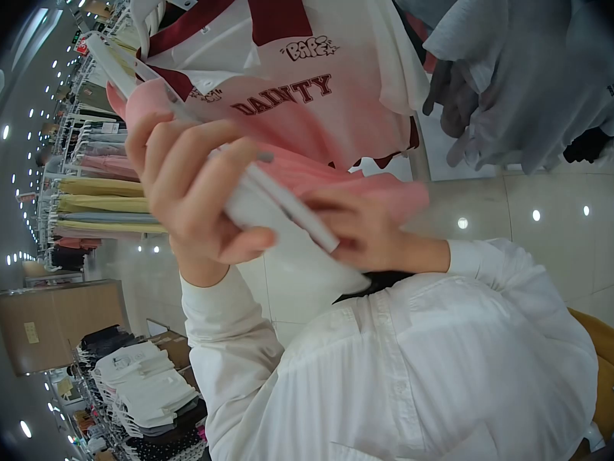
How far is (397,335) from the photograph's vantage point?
206 mm

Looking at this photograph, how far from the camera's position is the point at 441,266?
0.253 meters

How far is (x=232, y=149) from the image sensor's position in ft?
0.345

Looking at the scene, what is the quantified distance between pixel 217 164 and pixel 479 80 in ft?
1.046

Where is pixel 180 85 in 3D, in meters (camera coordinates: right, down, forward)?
(-0.168, -0.193, 0.235)

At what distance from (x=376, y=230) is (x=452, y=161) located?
1.858 ft

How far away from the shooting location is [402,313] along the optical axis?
8.16 inches

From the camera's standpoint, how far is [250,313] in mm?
304

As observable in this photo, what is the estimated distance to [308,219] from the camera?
203 mm

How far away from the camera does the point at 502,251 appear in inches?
9.45

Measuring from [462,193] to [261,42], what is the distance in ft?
4.811

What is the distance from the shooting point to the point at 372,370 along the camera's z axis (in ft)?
0.567

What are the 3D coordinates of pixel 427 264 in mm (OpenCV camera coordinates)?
(146, 41, 257)

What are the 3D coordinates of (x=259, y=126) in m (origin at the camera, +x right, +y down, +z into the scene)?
(-0.097, -0.209, 0.435)

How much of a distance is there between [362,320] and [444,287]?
9.2 cm

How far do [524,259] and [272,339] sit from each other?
394 mm

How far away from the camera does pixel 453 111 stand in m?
0.414

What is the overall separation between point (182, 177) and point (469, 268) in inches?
12.26
